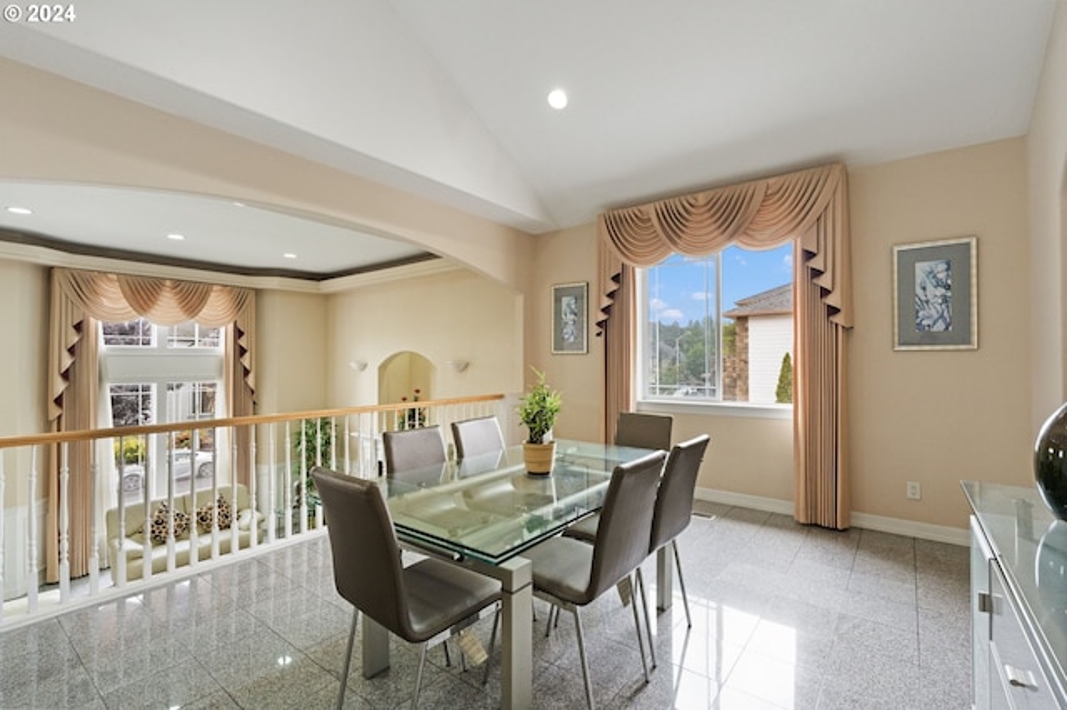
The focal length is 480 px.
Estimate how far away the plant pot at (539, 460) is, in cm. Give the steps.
Opposite edges: (539, 443), (539, 475)
True size ~ 16.6 cm
Size in pixels = 475 - 443 = 32 px
Depth = focal length * true size / size in pixels = 480 * 16.6 / 32 = 249.0 cm
